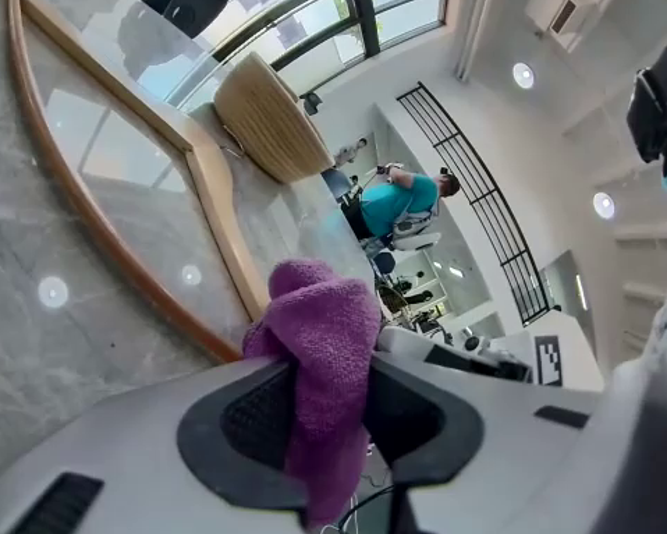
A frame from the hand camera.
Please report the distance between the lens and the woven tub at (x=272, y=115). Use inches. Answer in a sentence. The camera sees the woven tub at (x=272, y=115) at a depth of 8.3 inches.
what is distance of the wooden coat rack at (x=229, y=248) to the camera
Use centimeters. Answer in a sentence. From the viewpoint of this photo, the wooden coat rack at (x=229, y=248) is 13.6 centimeters away.
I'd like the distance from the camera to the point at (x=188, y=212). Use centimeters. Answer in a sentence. The z-distance from the camera to the point at (x=188, y=212) is 12.2 centimeters.
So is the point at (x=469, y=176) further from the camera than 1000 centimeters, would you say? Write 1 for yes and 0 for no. 0
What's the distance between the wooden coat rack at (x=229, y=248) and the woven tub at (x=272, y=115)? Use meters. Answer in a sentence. The straight-line distance between the wooden coat rack at (x=229, y=248) and the woven tub at (x=272, y=115) is 0.188 meters.
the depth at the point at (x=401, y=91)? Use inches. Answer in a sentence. The point at (x=401, y=91) appears at a camera distance of 156.4 inches.
